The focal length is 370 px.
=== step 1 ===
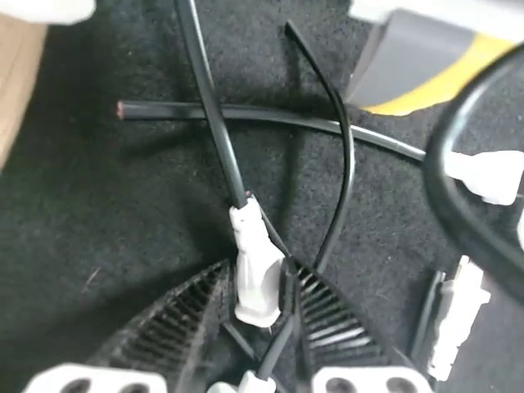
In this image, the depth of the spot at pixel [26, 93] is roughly 3.9 inches.
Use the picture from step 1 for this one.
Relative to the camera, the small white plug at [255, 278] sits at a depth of 4.6 inches.
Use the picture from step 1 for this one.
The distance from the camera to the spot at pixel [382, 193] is 6.0 inches.
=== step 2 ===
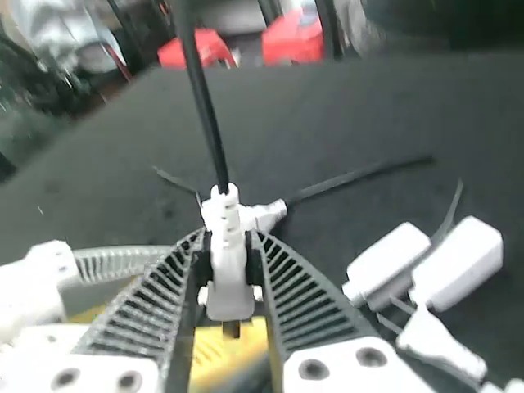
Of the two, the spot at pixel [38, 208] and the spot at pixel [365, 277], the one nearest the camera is the spot at pixel [365, 277].
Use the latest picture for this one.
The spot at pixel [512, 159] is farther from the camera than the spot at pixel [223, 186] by 6.1 inches.
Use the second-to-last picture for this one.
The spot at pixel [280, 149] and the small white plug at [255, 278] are 1.8 inches apart.
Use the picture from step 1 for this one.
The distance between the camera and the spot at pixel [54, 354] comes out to 4.5 inches.
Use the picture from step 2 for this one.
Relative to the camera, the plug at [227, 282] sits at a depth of 4.7 inches.
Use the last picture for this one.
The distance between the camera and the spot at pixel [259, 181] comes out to 14.2 inches.
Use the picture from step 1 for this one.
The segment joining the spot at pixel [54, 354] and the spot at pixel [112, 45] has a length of 3.7 inches.
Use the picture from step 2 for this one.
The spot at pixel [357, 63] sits 17.7 inches from the camera.
